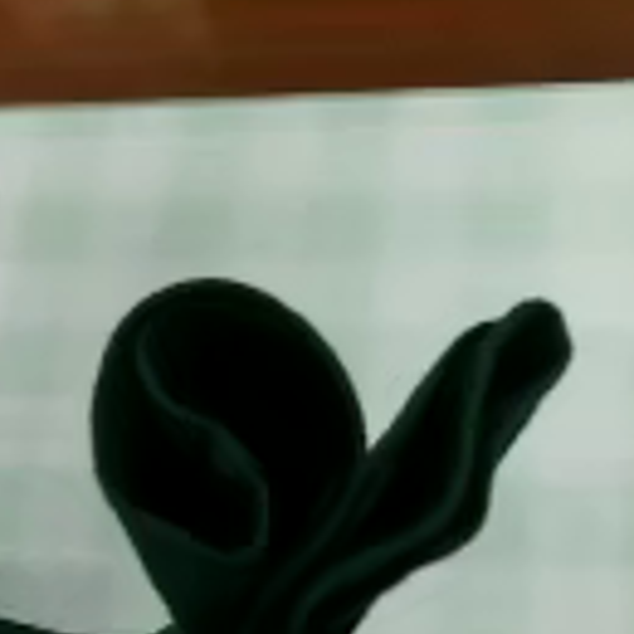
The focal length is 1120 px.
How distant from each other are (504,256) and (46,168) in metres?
0.249

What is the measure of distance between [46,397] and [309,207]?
163 mm

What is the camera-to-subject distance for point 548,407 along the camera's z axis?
1.661ft

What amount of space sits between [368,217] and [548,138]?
0.096m

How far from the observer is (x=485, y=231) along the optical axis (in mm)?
554

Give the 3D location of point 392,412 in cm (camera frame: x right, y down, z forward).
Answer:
(3.5, 4.4, 51.4)

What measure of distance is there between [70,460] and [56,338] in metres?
0.068

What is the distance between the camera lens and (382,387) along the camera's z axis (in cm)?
52.1

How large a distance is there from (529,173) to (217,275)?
0.160 metres

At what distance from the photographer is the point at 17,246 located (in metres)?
0.588

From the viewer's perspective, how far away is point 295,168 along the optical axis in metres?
0.588

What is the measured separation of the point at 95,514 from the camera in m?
0.511

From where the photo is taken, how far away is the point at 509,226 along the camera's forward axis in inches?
21.80

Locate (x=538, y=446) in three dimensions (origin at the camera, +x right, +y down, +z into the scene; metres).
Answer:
(0.098, 0.057, 0.500)

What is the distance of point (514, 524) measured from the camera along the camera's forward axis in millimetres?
485

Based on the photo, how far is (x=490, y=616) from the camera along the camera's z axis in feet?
1.533

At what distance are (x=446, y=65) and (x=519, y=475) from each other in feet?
0.815

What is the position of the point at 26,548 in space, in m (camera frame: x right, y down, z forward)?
(-0.136, 0.108, 0.507)
